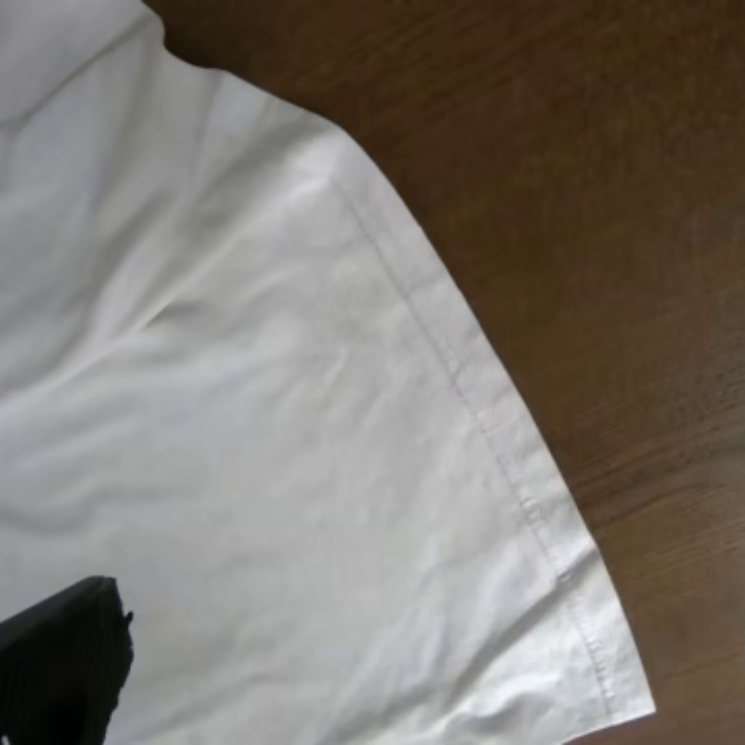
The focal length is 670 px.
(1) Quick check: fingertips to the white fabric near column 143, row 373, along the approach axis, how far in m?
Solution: Roughly 0.188 metres.
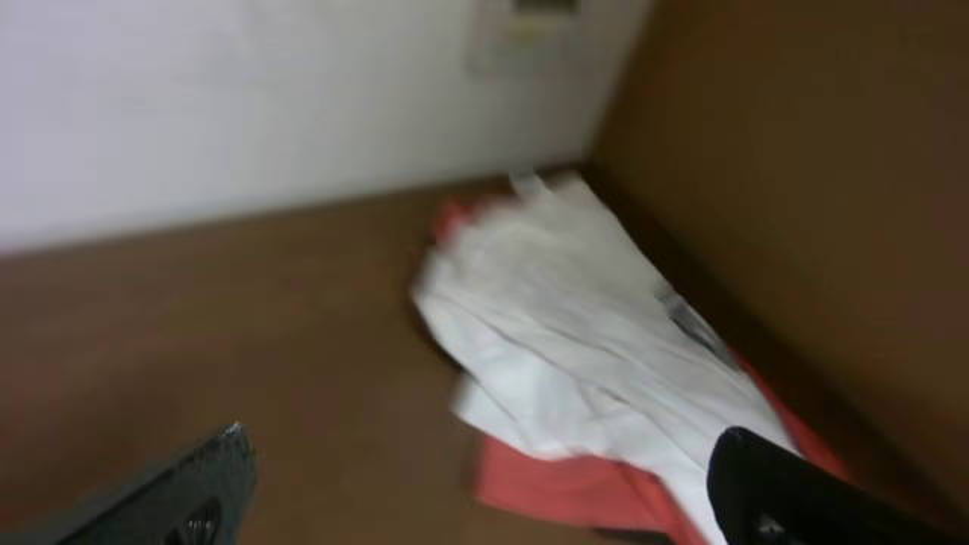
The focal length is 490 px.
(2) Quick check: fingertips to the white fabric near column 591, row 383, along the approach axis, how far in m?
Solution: Roughly 0.243 metres.
